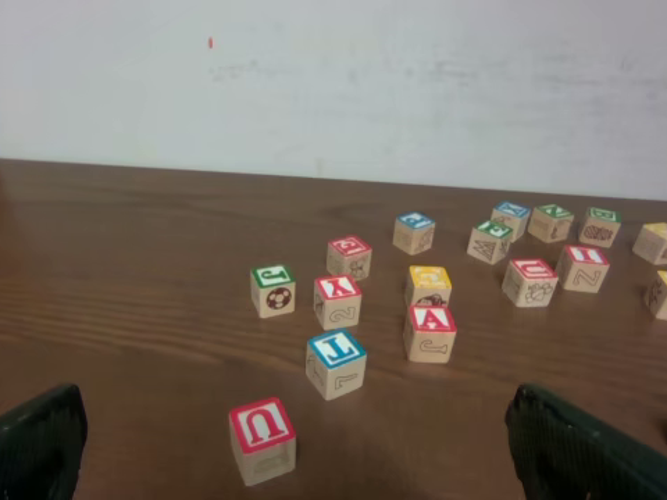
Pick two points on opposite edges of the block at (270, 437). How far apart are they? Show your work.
Real size ≈ 3.3 cm
Edges: (234, 450), (293, 430)
Size in the image = √((293 − 234)² + (450 − 430)²) = 62 px
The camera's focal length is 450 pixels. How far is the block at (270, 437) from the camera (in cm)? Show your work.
Distance from the camera = focal length × real size ÷ size in the image = 450 × 3.3 ÷ 62 = 24.0 cm
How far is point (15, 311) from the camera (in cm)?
37.1
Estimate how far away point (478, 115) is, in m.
0.56
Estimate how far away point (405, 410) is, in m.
0.29
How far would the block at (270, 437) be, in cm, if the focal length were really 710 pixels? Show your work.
Distance from the camera = focal length × real size ÷ size in the image = 710 × 3.3 ÷ 62 = 37.8 cm
